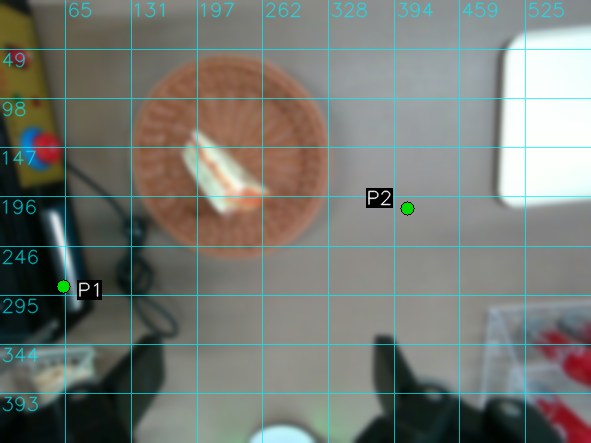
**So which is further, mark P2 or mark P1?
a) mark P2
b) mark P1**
a) mark P2

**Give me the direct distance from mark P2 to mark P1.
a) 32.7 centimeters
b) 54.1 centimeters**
b) 54.1 centimeters

